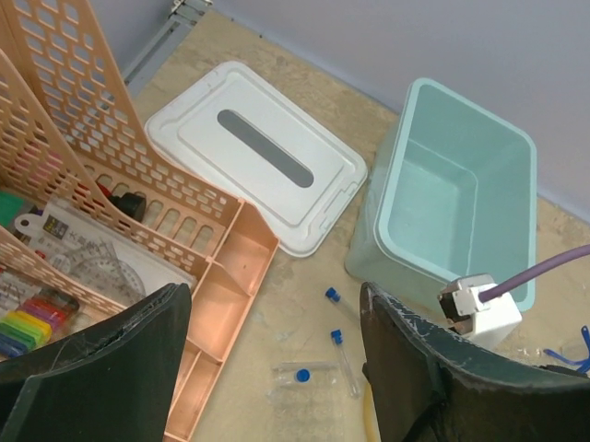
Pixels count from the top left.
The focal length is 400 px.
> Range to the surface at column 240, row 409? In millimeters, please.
446 millimeters from the camera.
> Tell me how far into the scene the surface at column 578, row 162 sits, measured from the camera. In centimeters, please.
That's 69.2 centimeters.
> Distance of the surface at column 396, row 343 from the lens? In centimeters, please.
It's roughly 9.7 centimeters from the lens.
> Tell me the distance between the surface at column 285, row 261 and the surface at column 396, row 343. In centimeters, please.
Around 44.1 centimeters, point to point.
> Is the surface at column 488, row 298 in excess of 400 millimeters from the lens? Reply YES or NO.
NO
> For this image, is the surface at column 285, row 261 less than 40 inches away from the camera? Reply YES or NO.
YES
